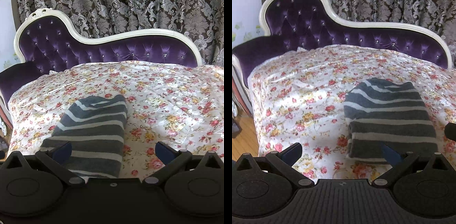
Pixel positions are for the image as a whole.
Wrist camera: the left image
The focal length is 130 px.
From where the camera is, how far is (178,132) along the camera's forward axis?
269mm

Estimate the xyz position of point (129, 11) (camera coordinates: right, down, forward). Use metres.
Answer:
(0.093, -0.556, 0.547)

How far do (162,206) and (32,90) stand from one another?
74.0cm

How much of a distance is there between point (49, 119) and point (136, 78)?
362mm

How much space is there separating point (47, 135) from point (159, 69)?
524 mm

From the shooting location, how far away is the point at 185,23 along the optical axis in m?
0.484

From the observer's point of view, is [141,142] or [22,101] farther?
[22,101]

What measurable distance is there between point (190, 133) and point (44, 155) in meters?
0.285

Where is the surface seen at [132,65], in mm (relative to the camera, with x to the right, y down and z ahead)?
(105, -236, 617)

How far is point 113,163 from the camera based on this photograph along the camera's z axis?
0.645 ft

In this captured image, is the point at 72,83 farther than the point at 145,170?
Yes

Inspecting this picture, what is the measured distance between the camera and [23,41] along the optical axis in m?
0.659

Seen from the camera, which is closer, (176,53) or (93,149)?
(93,149)

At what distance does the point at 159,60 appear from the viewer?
626mm

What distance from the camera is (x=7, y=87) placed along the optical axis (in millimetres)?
605

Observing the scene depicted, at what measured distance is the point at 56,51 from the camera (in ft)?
2.542

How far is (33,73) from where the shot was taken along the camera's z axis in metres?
0.762
